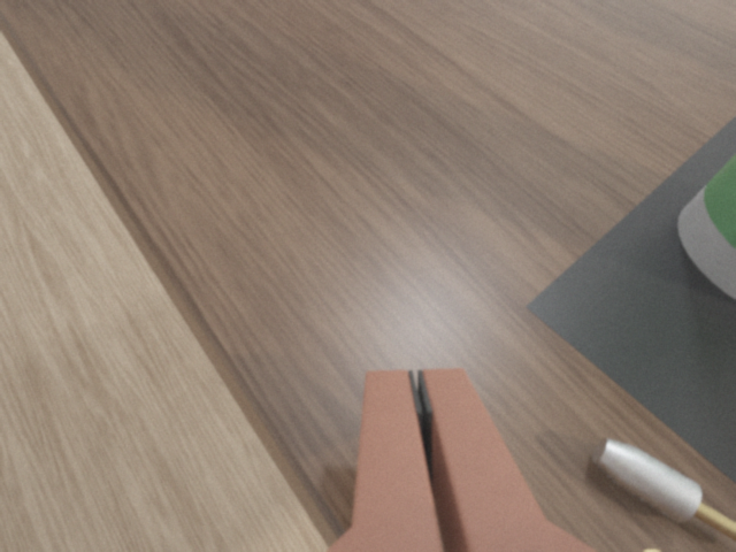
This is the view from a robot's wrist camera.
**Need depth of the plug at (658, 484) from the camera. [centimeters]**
11.2 cm

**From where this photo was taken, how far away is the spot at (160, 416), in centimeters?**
95.6 cm

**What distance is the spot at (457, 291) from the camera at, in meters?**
0.153 m

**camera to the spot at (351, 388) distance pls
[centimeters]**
12.7 cm

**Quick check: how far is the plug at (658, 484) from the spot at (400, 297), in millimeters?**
83 mm

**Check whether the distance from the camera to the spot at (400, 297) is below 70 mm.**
nope

